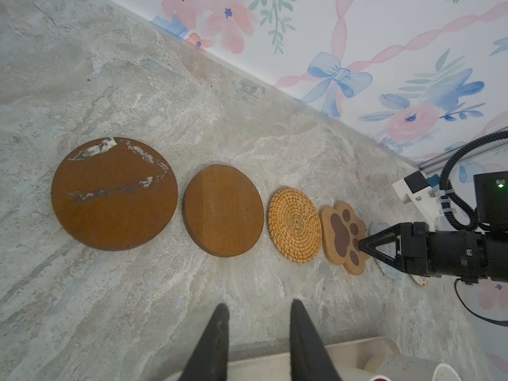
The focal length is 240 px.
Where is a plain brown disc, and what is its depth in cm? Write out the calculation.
Location: (115, 184)
Opposite edges: (114, 137), (114, 250)
Size in pixels = 250 - 137 = 113 px
Real size ≈ 10.8 cm
Depth = focal length * real size / size in pixels = 240 * 10.8 / 113 = 22.9 cm
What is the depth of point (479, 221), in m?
0.30
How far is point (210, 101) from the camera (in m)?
0.36
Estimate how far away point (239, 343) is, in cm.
25.6
